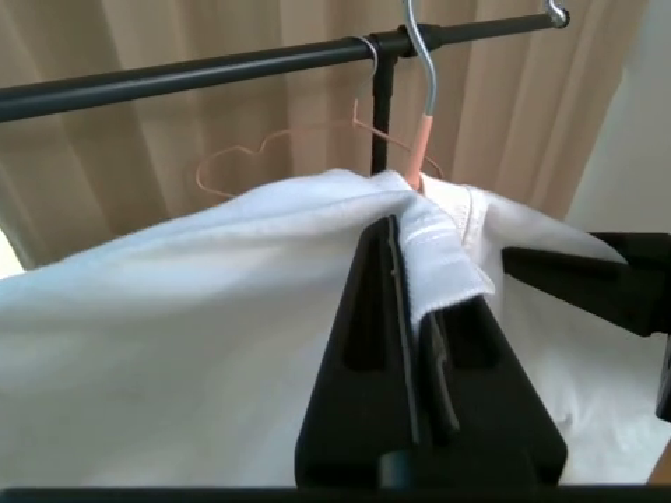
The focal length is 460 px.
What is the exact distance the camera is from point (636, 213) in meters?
1.245

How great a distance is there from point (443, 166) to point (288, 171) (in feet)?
1.225

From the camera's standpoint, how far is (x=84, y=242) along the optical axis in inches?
26.08

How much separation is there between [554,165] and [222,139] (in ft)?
3.195

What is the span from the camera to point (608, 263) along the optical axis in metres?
0.245

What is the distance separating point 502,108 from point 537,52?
13.2cm

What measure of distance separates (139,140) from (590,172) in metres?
1.280

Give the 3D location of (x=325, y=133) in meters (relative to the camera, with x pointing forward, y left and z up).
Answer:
(0.752, 0.016, 0.194)

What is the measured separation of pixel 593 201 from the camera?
4.496 ft

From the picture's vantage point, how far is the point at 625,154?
4.031 feet

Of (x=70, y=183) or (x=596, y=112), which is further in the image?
(x=596, y=112)

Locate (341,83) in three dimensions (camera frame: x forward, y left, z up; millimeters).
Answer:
(720, -11, 266)

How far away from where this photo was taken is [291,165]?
751mm

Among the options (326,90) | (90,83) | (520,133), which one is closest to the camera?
(90,83)

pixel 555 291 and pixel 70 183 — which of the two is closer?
pixel 555 291

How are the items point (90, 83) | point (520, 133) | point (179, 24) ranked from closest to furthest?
point (90, 83), point (179, 24), point (520, 133)

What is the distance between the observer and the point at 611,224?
1331mm

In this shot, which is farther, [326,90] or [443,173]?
[443,173]

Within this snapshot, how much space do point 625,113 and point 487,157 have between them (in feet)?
1.658

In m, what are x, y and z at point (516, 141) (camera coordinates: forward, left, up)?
(1.064, -0.435, 0.264)

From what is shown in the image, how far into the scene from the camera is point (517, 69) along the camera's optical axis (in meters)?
0.921

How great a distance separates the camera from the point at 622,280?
23.7 cm

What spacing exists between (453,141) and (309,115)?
1.171 ft
